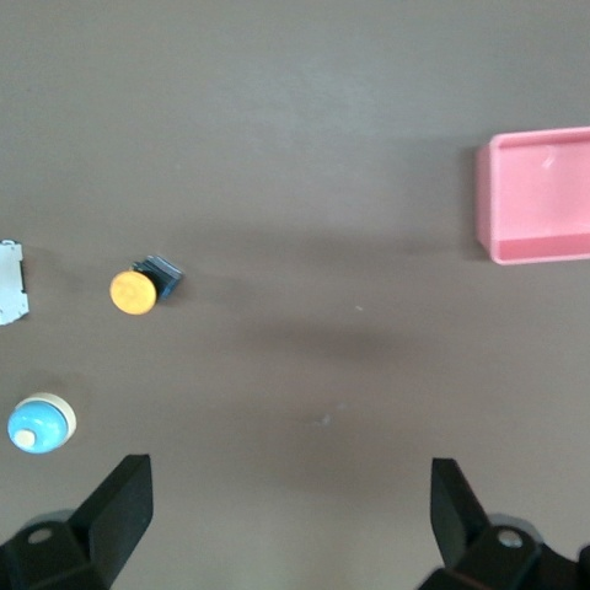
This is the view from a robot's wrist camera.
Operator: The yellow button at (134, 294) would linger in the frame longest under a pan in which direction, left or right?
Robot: left
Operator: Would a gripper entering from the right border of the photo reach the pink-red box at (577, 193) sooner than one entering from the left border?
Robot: yes
